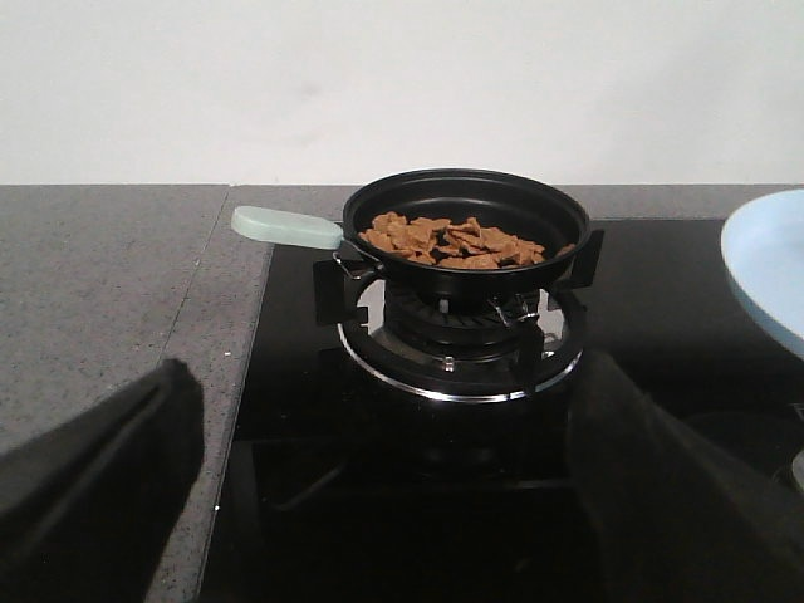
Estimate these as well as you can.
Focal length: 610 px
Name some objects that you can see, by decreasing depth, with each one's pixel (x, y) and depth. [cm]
- black frying pan: [525, 207], 47.1 cm
- black gas stove: [351, 479], 33.1 cm

